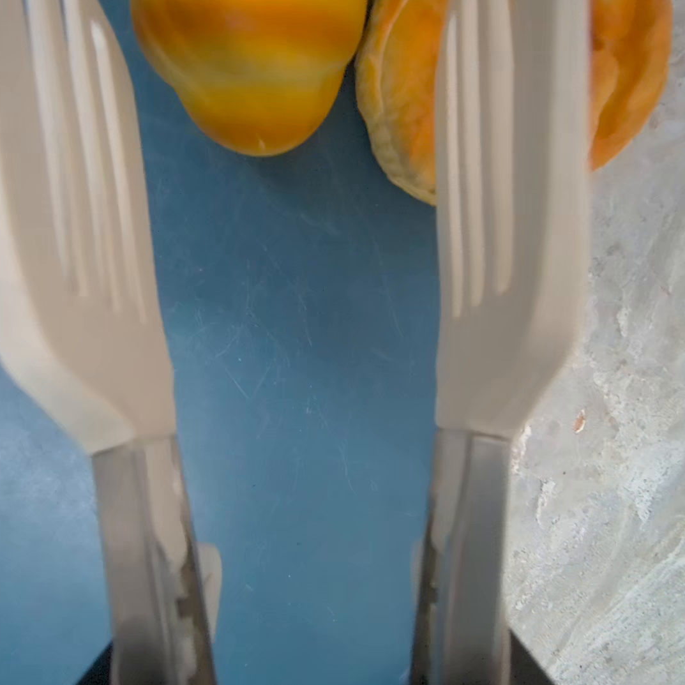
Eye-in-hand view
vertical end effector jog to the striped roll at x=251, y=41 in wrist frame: 101 millimetres up
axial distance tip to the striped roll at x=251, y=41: 55 millimetres
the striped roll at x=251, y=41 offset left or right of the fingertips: 11 millimetres to the left
